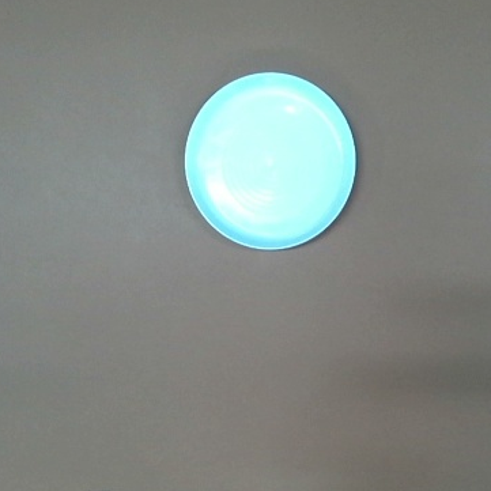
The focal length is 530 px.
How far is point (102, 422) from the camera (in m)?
0.64
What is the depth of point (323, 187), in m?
0.58
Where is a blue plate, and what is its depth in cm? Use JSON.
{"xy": [268, 146], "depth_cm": 57.5}
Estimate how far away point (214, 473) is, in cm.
64.9
